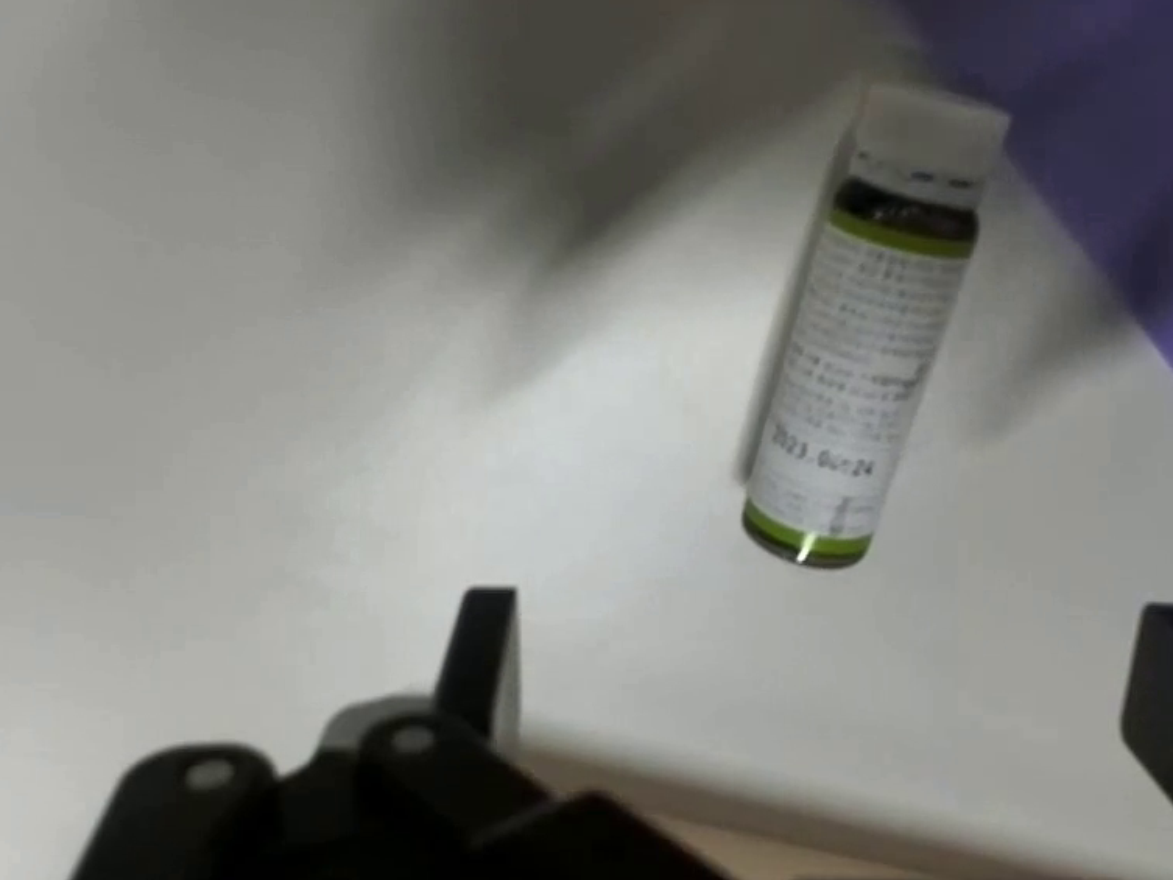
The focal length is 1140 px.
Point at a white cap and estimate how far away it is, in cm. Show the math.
Location: (930, 136)
Opposite edges: (858, 117), (1001, 151)
Apparent span = sqrt((1001 - 858)^2 + (151 - 117)^2) = 147 px
True span: about 2.2 cm
Depth = focal length * true span / apparent span = 1140 * 2.2 / 147 = 17.1 cm
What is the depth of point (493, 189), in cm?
19.4
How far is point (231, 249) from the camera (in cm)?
19.9
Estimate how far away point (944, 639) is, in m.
0.24
